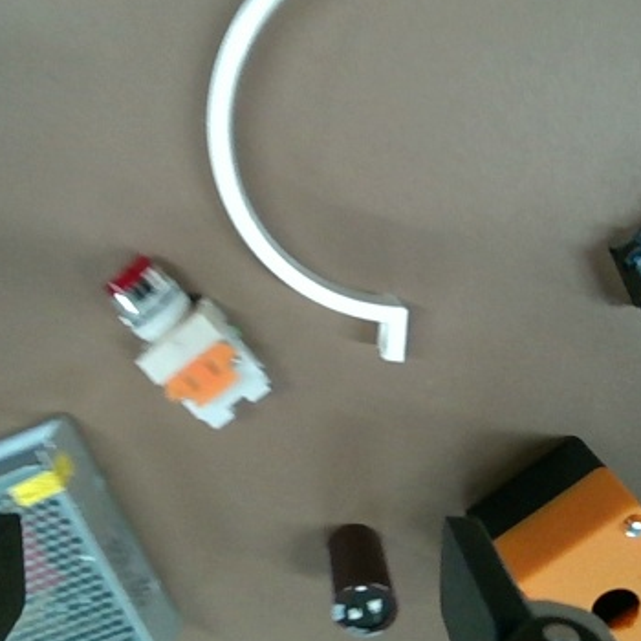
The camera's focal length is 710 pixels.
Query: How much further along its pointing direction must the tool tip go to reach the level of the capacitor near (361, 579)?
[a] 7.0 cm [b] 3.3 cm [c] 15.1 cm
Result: c
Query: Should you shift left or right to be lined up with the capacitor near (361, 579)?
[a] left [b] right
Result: b
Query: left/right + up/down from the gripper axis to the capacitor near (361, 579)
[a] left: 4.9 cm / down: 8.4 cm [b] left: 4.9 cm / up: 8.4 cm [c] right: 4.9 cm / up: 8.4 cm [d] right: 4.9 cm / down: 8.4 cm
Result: d
